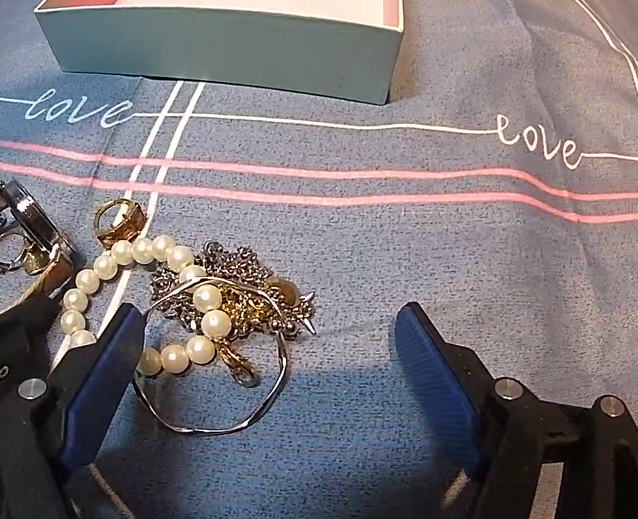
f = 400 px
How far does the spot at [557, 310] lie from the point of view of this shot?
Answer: 145 millimeters.
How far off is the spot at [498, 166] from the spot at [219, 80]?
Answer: 147 millimeters.
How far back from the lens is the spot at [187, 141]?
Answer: 174 millimeters.
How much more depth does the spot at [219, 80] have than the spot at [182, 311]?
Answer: 52 millimeters.
